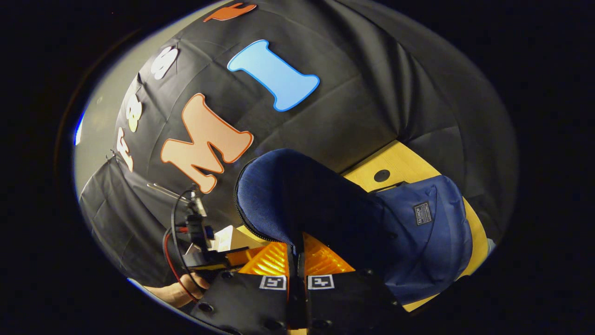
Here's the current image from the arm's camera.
[request] Is the spot at 298,88 in excess of 80 centimeters from the lens?
[reply] Nope.
[request] From the viewpoint of this shot, is the spot at 282,279 under 10 centimeters away?
[reply] Yep.
[request] The spot at 301,233 is it farther from camera than the spot at 238,110?
[reply] Nope.
[request] From the spot at 282,279, how far is the spot at 238,110?
[reply] Roughly 46.3 centimeters in a straight line.
[request] What's the range from the camera to the spot at 220,131?
[reply] I'd estimate 42.6 centimeters.
[request] From the spot at 339,85, how far is the spot at 179,119?
[reply] Around 56.7 centimeters.
[request] I need the actual distance from the spot at 301,233 to the spot at 220,131, not the on-screen one.
[reply] My estimate is 44.8 centimeters.
